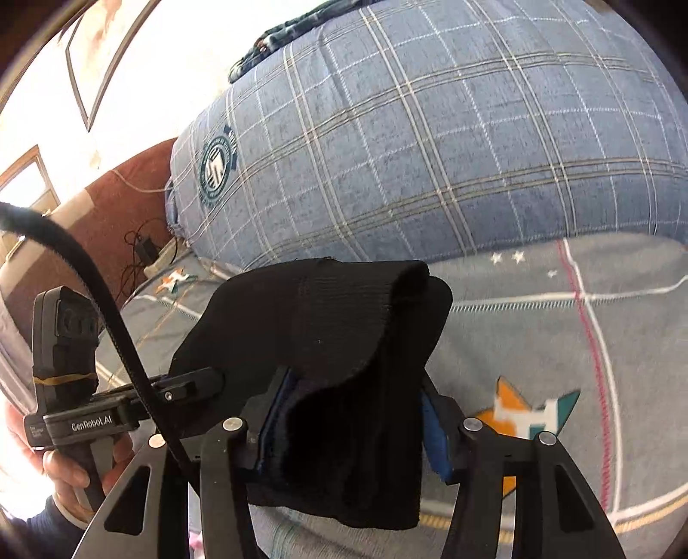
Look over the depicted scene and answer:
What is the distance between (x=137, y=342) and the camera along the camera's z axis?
1.306 ft

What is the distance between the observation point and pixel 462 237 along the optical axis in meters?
0.317

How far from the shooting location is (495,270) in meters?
0.283

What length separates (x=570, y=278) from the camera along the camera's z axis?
0.209 meters

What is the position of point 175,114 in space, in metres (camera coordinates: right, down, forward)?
(-0.635, -0.706, 0.644)

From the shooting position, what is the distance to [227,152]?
0.414 m

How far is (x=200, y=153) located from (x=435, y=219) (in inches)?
19.75

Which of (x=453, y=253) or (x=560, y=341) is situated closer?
(x=560, y=341)

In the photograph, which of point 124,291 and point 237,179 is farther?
point 124,291

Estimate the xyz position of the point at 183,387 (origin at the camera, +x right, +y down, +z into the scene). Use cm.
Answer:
(-10.1, 5.2, 13.8)

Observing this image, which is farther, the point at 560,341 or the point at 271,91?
the point at 271,91

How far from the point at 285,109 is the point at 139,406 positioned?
0.432 m

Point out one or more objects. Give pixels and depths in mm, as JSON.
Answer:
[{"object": "plaid quilt", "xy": [430, 151], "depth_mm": 281}]

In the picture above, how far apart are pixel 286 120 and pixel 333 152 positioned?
0.108 m

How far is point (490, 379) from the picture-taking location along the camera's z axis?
0.186m

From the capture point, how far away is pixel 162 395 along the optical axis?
0.127 metres

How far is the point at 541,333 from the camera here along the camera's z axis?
0.621ft

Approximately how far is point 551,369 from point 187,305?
578 mm
